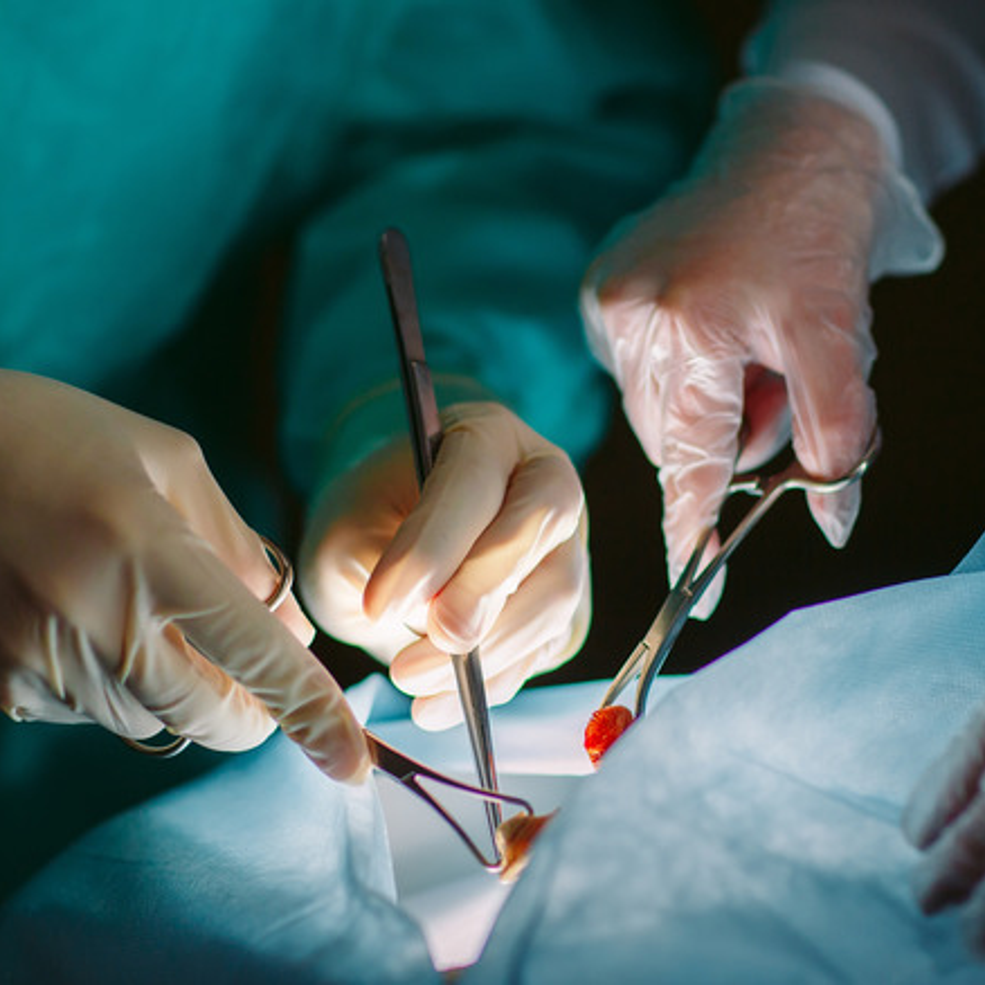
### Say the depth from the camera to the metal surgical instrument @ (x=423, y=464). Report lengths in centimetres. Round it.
43 cm.

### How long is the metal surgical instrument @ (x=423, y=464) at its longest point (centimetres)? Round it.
17 cm.

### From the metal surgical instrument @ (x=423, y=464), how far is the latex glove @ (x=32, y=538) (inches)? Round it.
4 in.

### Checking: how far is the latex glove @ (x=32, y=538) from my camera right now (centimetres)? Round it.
37 cm.

